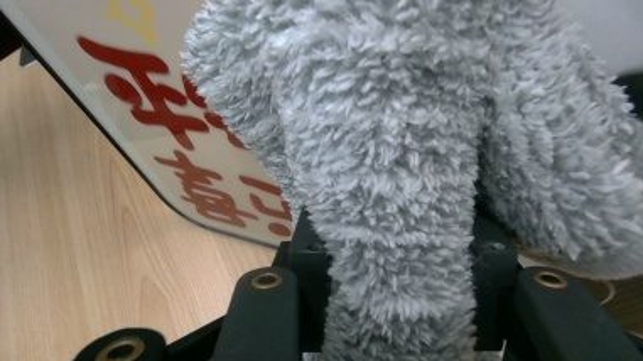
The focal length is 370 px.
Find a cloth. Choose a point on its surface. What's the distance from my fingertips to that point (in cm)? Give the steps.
Where the fingertips would meet: at (385, 223), depth ≈ 11.2 cm
Cloth: at (405, 152), depth ≈ 6.7 cm
Forward = object depth - fingertip depth = 6.7 - 11.2 = -4.5 cm
Right of the fingertips ≈ 0.0 cm
Down from the fingertips ≈ -1.6 cm
Total distance = √(forward² + right² + down²) = √((-4.5)² + 0.0² + (-1.6)²) = 4.8 cm
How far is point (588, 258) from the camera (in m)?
0.07
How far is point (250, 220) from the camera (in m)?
0.20
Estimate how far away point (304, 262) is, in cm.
7.5
